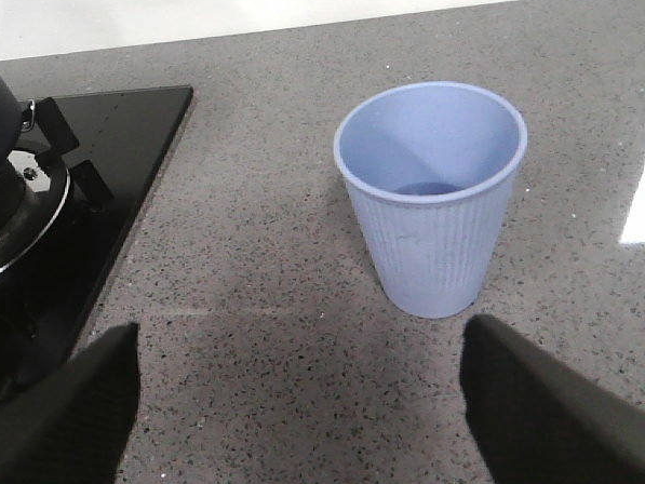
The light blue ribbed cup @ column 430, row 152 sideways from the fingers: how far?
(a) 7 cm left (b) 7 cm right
b
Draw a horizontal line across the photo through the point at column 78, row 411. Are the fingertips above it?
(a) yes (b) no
a
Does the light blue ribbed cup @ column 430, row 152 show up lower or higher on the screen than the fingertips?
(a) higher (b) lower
a
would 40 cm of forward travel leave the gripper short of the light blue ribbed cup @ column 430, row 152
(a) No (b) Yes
a
